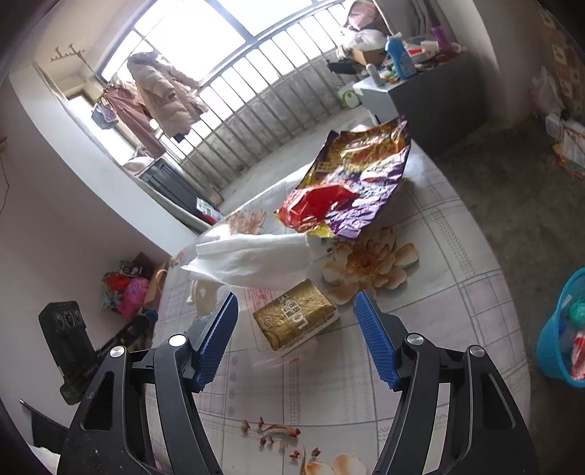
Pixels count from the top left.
What's the range from the camera to the spot at pixel 245,329 in mm? Reply in plain English.
Approximately 294 mm.
The spot at pixel 293,106 is how far from the spot at pixel 274,425 in mm? Reply in plain English.
2306 mm
Does the spot at pixel 185,296 appear deeper in the image than the spot at pixel 293,106? (yes/no)
No
